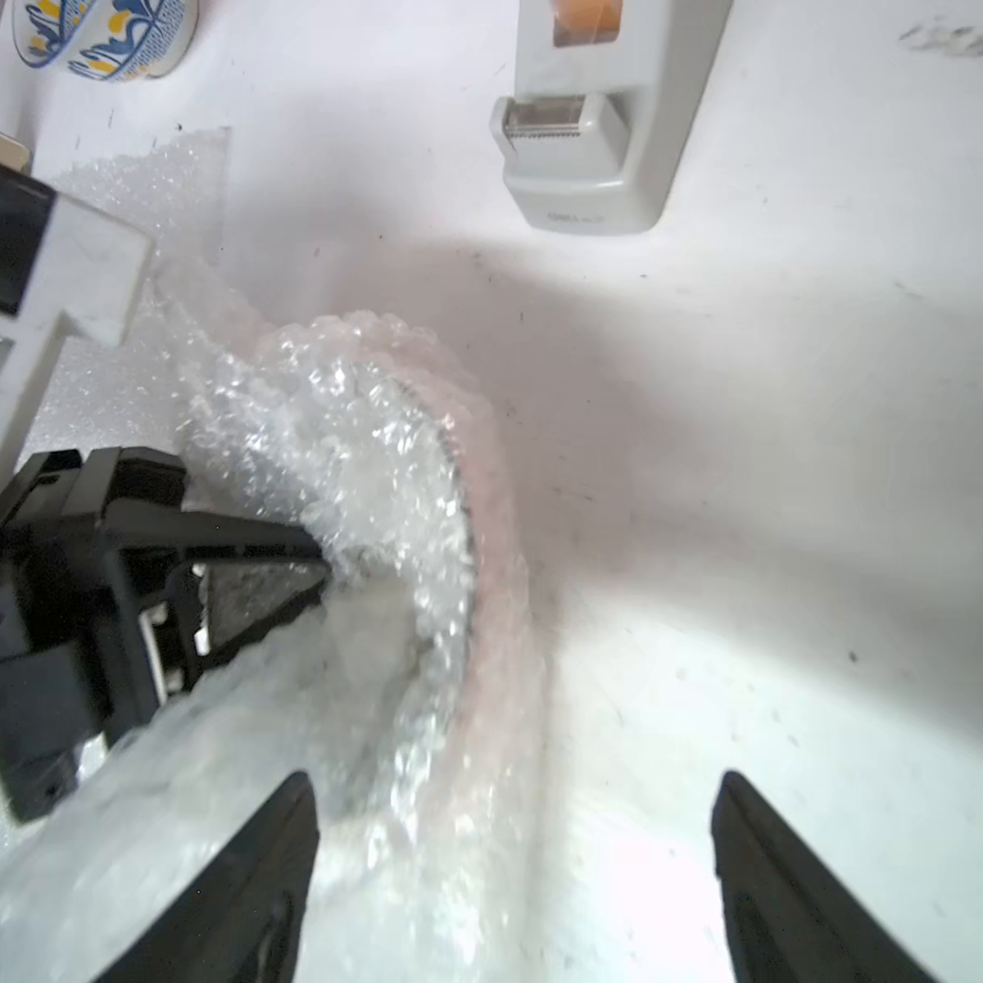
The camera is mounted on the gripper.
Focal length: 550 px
To line the gripper up with the bubble wrap at (335,432) in its own frame, it must move 4 cm up.
In the photo, the bubble wrap at (335,432) is found to the left of the gripper.
The approach depth from the fingertips to the bubble wrap at (335,432) is about 7 cm.
